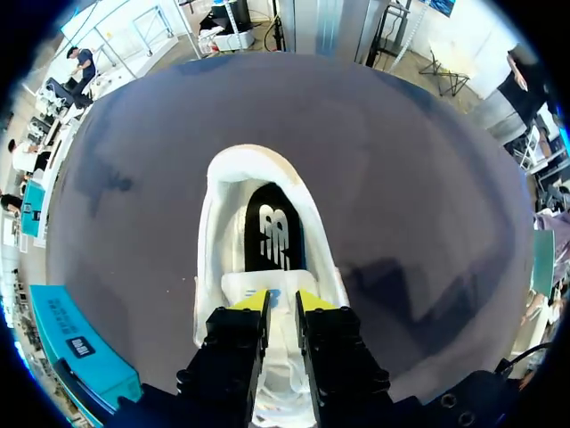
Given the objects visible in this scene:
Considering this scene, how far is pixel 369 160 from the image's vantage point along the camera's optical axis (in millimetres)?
213

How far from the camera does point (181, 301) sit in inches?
7.53

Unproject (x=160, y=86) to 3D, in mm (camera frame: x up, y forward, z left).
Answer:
(301, 279, 280)

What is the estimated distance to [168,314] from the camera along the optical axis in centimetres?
18.8

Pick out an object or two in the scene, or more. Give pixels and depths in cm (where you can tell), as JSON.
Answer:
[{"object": "black insole", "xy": [272, 234], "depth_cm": 15.5}, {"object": "white tongue", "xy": [268, 287]}, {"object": "shoe", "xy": [218, 224]}]

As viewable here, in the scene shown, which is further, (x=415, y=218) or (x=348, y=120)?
(x=348, y=120)

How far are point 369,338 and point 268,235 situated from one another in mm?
169

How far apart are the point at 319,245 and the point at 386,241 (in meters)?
0.124

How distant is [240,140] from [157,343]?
0.312m

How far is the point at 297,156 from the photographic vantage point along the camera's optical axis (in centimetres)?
21.8

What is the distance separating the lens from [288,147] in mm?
222

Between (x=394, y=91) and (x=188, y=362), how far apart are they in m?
0.540

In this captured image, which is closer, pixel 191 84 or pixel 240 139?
pixel 240 139

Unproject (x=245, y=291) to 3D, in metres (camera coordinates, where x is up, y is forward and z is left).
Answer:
(-0.049, 0.120, 0.026)

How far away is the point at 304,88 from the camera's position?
24.3cm

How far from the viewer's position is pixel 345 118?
0.227 m

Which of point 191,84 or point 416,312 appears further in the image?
point 191,84

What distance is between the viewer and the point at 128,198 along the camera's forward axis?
22.5cm
